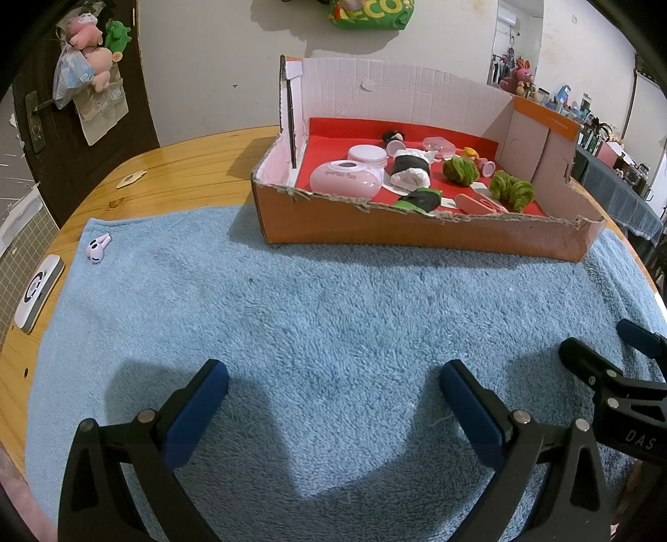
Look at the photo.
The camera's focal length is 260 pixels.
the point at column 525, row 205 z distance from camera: 176 mm
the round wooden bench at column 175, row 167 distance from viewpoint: 267 mm
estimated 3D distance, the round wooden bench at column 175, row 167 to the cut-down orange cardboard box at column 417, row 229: 320 mm
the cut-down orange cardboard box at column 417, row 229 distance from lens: 130 mm
